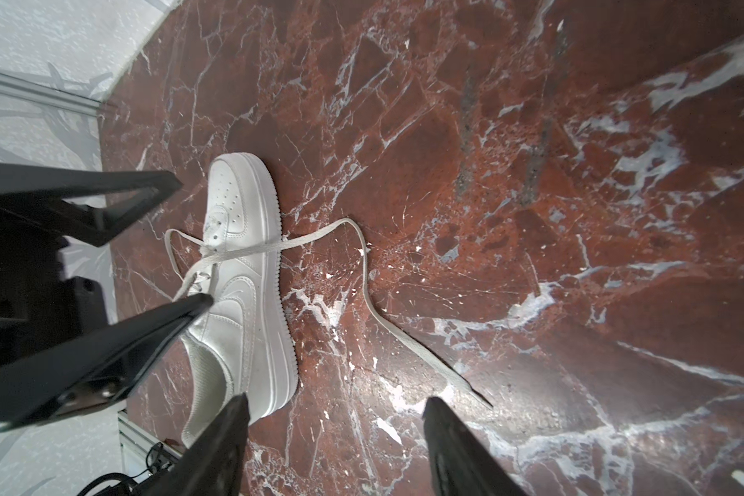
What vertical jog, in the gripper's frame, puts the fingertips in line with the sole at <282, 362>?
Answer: Shift 15.9 cm down.
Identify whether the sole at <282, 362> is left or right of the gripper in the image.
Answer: Left, as far as I can tell.
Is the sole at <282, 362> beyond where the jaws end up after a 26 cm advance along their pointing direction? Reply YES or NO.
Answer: NO
